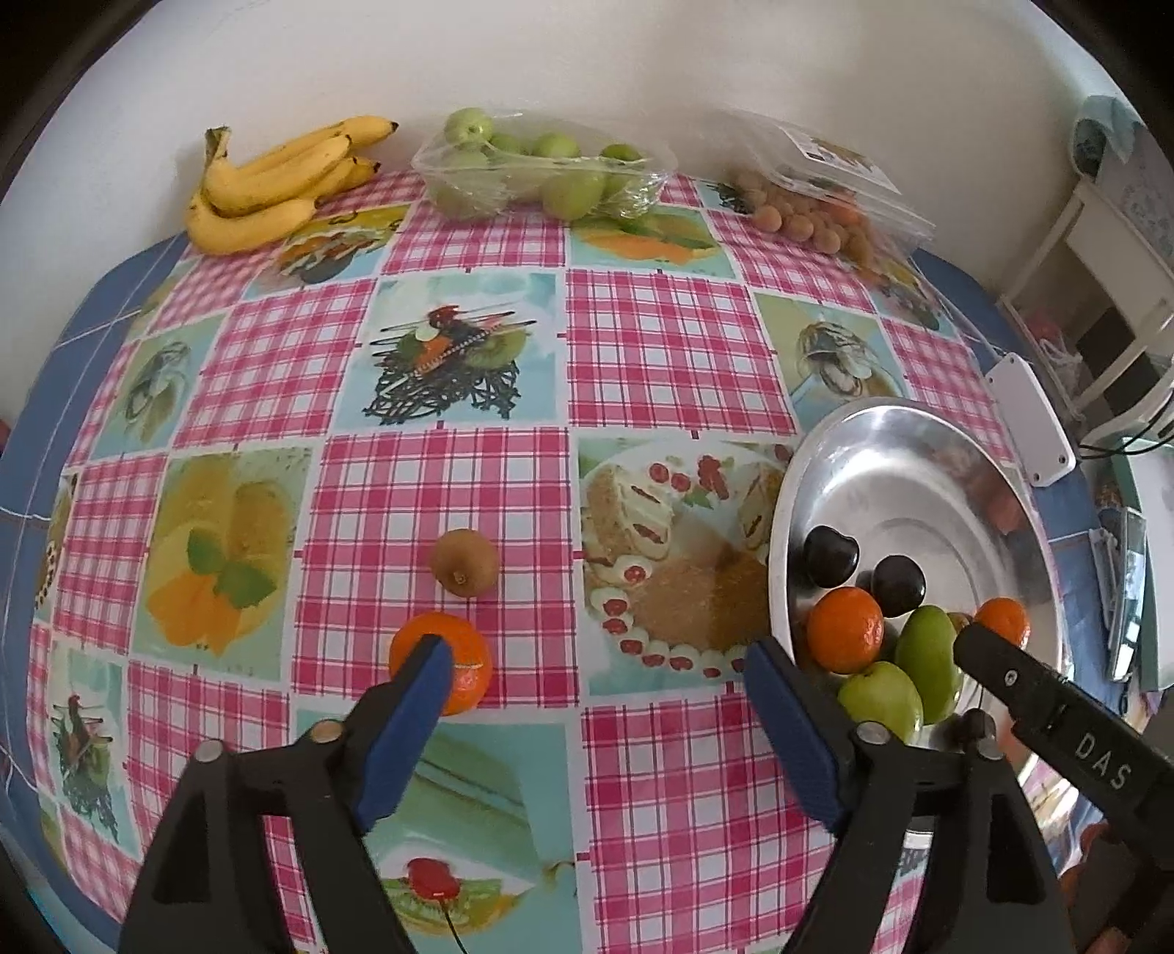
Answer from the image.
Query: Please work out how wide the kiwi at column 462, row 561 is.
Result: About 1.0 inches, judging by the image.
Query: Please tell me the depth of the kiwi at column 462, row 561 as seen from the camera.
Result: I'd say 6.2 inches.
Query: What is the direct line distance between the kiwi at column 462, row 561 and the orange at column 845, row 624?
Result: About 5.9 inches.
